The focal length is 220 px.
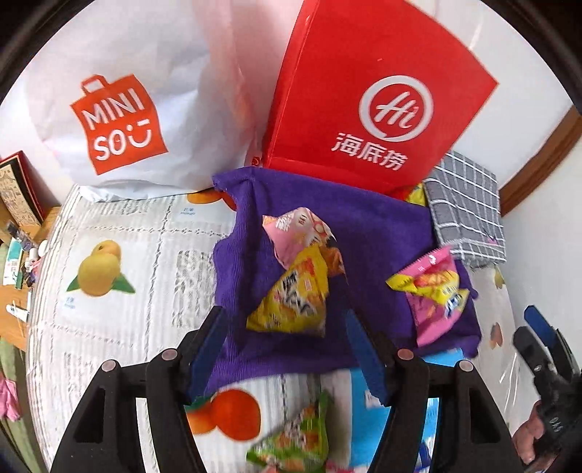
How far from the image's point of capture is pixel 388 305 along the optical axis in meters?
0.235

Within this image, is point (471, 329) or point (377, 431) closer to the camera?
point (377, 431)

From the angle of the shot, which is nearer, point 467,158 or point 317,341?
point 317,341

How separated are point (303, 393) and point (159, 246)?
200mm

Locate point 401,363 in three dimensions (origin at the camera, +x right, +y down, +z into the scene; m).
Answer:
(0.041, 0.040, 0.065)

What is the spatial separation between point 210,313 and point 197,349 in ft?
0.094

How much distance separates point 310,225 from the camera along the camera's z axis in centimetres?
19.1

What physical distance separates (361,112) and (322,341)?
8.86 inches

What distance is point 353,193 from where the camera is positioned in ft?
0.879

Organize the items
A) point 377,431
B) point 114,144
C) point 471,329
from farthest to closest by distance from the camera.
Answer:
point 471,329
point 114,144
point 377,431

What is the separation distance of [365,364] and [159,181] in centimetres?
23.6

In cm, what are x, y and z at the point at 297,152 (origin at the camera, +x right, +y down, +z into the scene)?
(1.2, -11.2, 23.1)

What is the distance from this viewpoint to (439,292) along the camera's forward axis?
19.2cm

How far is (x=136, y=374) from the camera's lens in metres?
0.061

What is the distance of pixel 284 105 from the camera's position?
177mm

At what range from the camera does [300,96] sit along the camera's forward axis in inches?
6.61

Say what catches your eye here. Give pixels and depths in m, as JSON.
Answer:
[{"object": "pink packet", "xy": [300, 233], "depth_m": 0.189}, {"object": "yellow packet", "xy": [291, 302], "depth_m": 0.153}, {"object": "rumpled purple cloth", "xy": [367, 233], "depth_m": 0.278}]

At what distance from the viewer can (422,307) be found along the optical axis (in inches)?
8.37
